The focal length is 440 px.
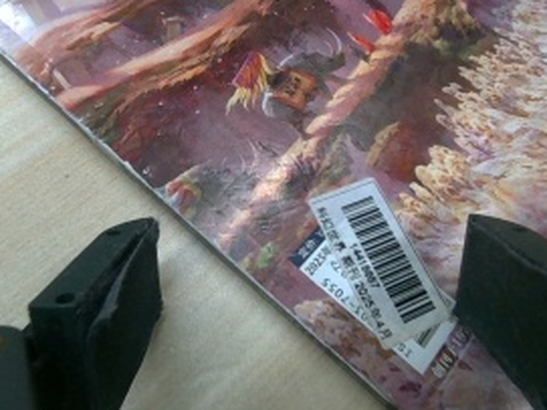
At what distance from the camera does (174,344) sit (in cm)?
10.6

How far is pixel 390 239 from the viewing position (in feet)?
0.410

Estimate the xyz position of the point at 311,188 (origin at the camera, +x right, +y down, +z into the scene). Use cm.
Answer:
(1.1, -0.5, 13.0)

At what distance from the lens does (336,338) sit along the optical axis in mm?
111

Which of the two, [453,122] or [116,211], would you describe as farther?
[453,122]

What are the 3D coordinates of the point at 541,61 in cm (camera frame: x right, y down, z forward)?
(10.1, -5.4, 16.5)

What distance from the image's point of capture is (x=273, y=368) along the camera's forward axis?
0.345 feet

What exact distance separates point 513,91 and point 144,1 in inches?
5.32

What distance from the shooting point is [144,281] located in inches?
3.28

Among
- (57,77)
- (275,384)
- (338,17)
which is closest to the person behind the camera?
(275,384)

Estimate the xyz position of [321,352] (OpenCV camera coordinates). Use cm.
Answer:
(1.2, 3.7, 10.9)

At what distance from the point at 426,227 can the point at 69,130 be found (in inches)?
4.32

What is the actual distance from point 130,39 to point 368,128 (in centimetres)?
8.6

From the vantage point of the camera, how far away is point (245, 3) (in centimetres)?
15.9

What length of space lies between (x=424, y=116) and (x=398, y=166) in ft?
0.077

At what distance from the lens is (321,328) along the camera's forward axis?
0.112 m

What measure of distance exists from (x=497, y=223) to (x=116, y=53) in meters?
0.126

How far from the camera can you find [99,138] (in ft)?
0.427

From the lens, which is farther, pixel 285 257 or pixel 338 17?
pixel 338 17

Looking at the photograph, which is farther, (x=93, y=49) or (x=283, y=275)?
(x=93, y=49)

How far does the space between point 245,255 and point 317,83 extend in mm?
66

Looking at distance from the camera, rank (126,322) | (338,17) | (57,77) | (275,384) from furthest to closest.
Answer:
(338,17)
(57,77)
(275,384)
(126,322)

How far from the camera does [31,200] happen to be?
0.388 feet
